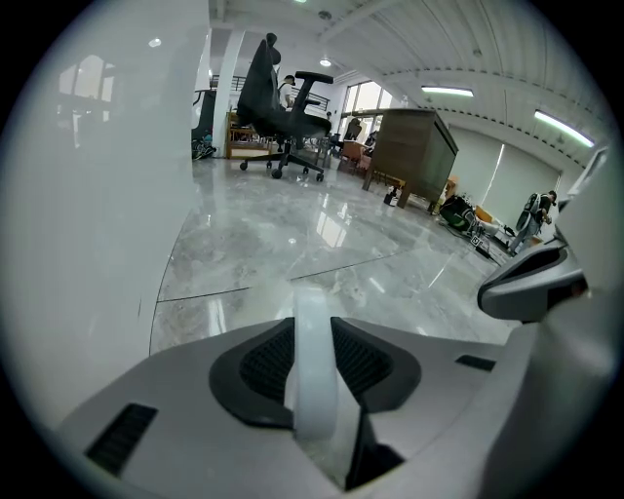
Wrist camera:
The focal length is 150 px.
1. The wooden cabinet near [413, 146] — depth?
79.0 centimeters.
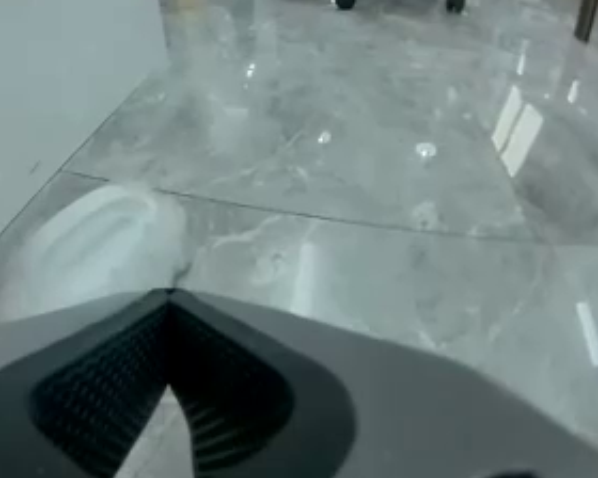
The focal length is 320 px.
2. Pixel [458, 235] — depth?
34.1 centimeters.
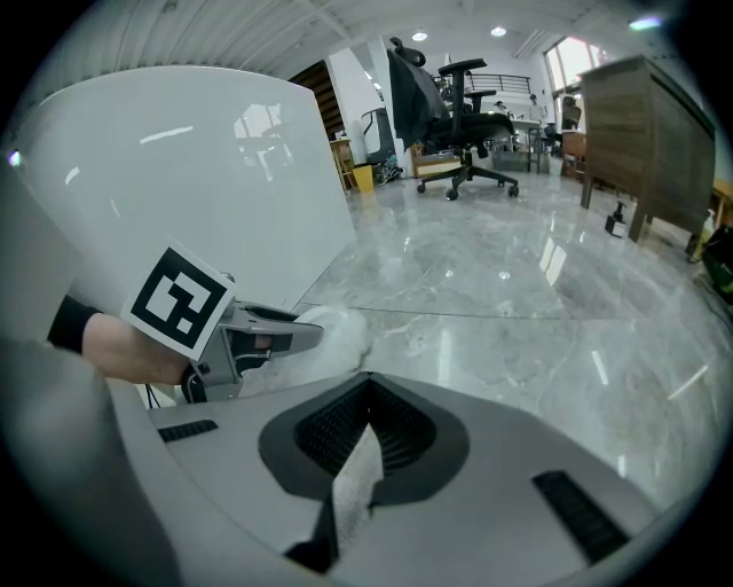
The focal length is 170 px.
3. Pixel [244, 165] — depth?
25.1 centimeters.
